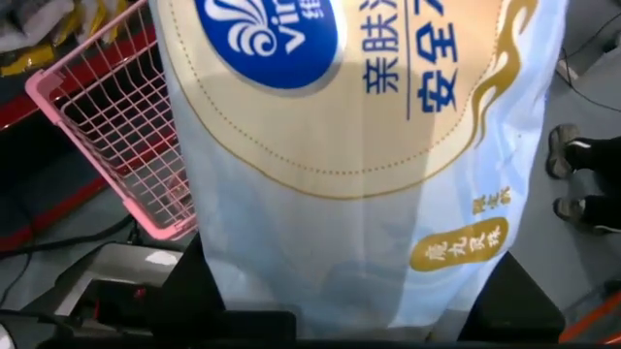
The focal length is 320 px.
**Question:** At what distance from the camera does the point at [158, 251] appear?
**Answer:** 91.6 cm

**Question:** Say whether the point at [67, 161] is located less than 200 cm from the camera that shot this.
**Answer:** yes

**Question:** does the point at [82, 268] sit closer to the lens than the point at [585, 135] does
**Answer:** yes

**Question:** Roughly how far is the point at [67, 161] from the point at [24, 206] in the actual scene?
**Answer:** 18.7 cm

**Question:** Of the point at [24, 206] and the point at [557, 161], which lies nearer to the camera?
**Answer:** the point at [24, 206]

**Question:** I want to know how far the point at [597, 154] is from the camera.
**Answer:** 123.1 cm

